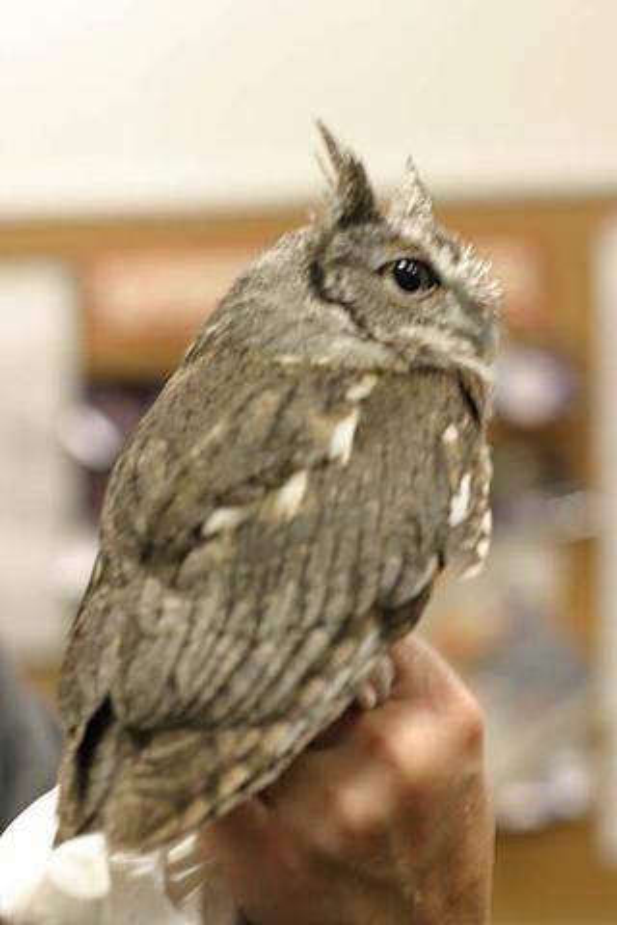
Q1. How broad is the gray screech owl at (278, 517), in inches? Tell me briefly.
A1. 3.4 inches, roughly.

